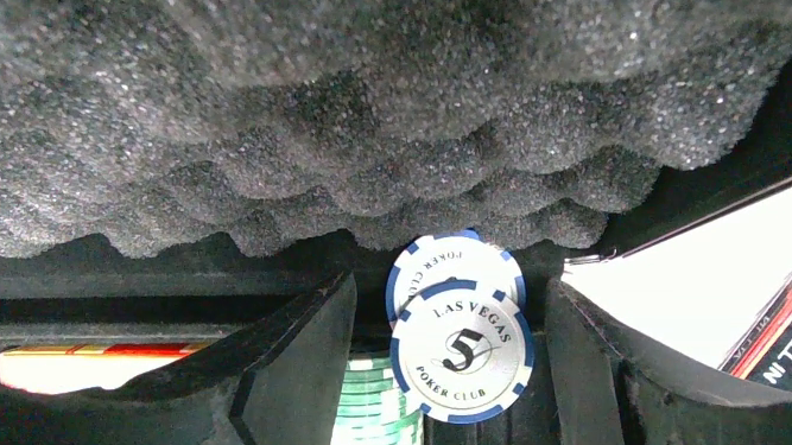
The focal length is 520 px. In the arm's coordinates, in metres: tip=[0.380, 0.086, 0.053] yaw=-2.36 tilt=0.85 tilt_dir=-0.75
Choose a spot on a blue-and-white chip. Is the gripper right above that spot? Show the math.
Blue-and-white chip: pixel (463, 350)
Going straight down, the gripper lands at: (447, 292)
Gap right in the image: about 0.006 m
Gap up in the image: about -0.012 m
Image right, in the arm's axes = (cos(yaw), sin(yaw)) = (cos(-2.36), sin(-2.36)) = (-0.710, -0.704)
Image up, in the arm's axes = (-sin(yaw), cos(yaw)) = (0.704, -0.710)
Move = gap right * image right + gap up * image up = 0.006 * (-0.710, -0.704) + (-0.012) * (0.704, -0.710) = (-0.013, 0.004) m
New position = tip + move = (0.380, 0.086) + (-0.013, 0.004) = (0.367, 0.090) m
Length of the move = sqrt((-0.013)^2 + 0.004^2) = 0.014 m
Lined up (within 0.02 m)? 0.014 < 0.02, so yes
